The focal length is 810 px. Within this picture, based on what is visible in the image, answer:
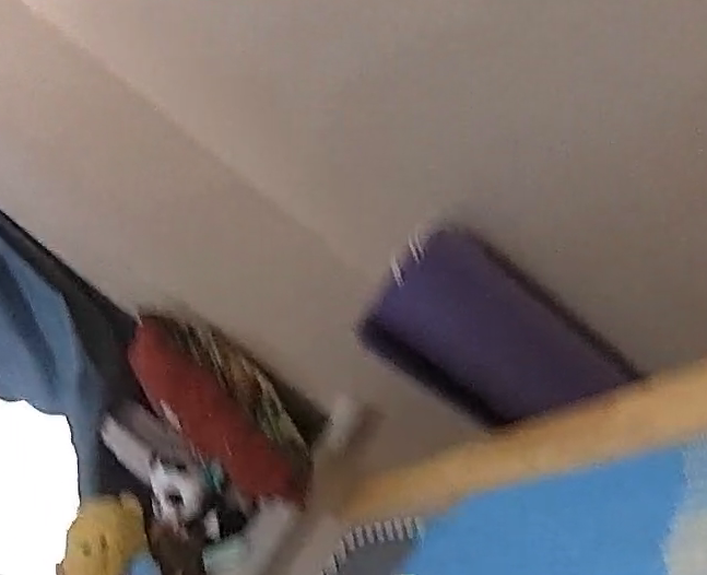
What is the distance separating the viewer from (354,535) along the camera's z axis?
1284 millimetres

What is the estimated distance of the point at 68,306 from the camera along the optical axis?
172.4 centimetres

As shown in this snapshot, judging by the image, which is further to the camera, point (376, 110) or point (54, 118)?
point (54, 118)

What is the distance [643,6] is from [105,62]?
3.063 feet

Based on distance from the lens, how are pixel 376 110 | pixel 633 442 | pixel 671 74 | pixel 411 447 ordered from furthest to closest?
pixel 411 447 > pixel 376 110 > pixel 671 74 > pixel 633 442

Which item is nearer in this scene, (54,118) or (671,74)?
(671,74)

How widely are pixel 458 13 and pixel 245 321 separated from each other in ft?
2.124

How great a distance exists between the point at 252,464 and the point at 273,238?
1.266 feet

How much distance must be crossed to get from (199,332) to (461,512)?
0.560m

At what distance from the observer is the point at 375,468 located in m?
1.346

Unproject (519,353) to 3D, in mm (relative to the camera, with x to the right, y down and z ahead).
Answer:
(242, 95, 1175)

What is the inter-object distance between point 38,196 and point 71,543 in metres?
0.634

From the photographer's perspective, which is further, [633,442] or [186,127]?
[186,127]

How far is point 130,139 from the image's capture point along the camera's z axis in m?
1.400

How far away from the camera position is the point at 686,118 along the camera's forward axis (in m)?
0.869

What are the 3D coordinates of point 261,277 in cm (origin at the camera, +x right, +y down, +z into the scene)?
(-15.7, -1.9, 139.7)

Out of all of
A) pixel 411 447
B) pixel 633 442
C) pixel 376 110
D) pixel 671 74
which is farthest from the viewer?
pixel 411 447

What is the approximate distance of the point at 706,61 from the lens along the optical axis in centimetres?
80.3

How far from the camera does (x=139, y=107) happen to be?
141.3cm

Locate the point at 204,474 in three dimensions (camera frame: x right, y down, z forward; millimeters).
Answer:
(-269, 325, 1414)

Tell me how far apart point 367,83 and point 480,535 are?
24.13 inches

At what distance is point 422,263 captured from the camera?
3.898 feet

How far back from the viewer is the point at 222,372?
4.299ft
